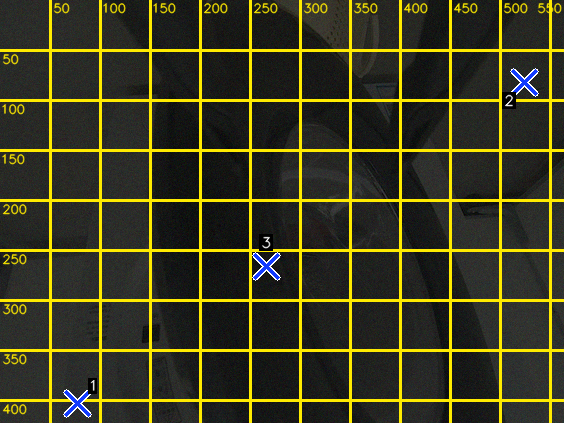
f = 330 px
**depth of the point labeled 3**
131 mm

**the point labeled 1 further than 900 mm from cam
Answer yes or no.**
no

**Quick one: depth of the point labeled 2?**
703 mm

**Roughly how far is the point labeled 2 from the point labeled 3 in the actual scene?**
885 mm

